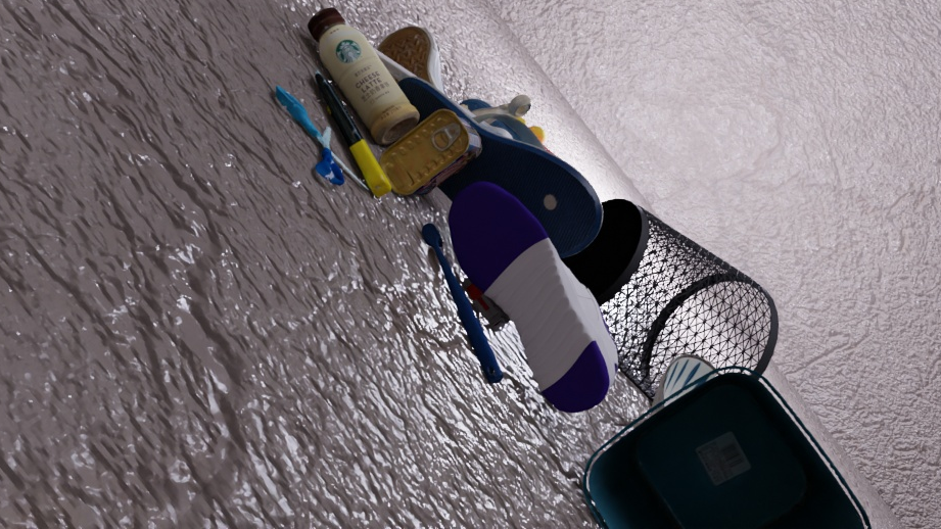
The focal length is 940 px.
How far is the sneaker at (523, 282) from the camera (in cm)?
93.0
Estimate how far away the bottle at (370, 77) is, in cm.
102.9
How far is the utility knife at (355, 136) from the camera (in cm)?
93.3
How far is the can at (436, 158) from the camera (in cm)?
97.1
